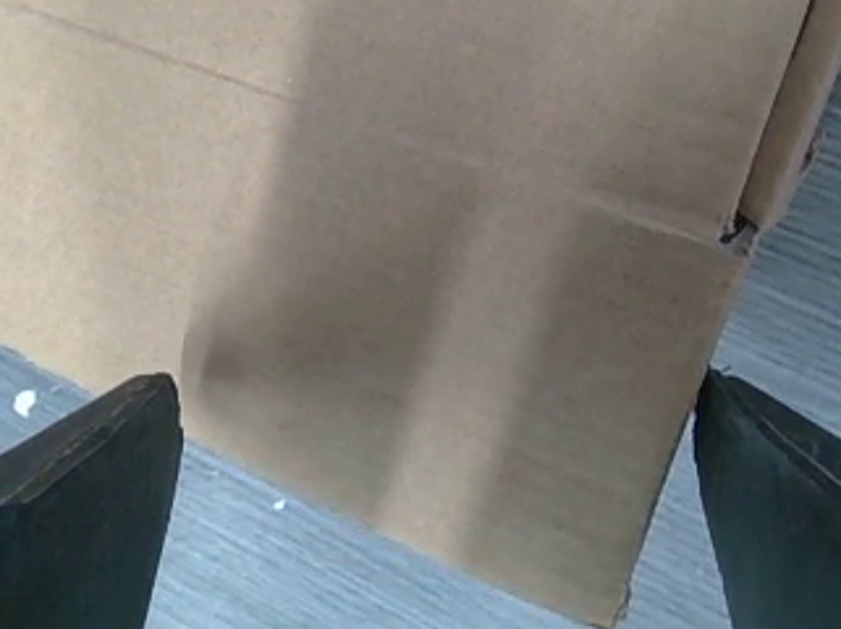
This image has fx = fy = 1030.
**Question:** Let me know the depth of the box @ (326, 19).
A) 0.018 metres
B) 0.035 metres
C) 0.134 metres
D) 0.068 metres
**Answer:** C

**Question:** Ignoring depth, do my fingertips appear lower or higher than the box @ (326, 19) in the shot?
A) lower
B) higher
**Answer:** A

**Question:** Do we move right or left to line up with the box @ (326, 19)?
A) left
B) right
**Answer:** A

